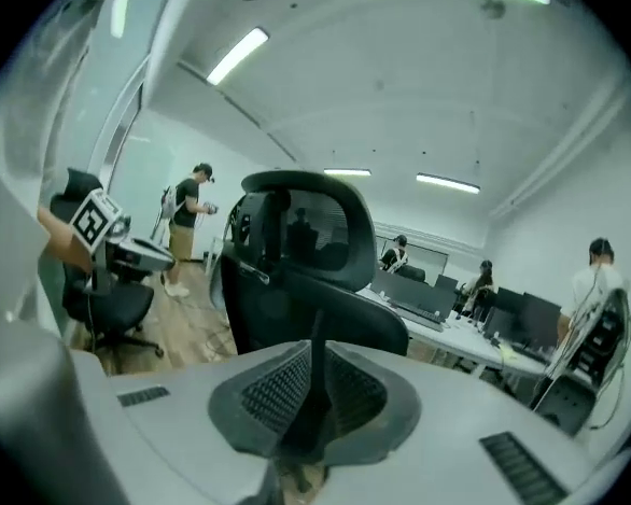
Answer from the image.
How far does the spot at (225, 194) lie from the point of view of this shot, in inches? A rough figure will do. Approximately 127 in
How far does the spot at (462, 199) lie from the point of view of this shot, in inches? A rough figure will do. Approximately 115 in
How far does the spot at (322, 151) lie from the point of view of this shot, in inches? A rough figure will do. Approximately 151 in
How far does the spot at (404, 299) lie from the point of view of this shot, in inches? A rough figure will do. Approximately 49 in
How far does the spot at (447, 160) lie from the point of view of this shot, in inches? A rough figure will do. Approximately 99 in
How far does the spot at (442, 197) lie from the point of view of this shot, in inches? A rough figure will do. Approximately 126 in
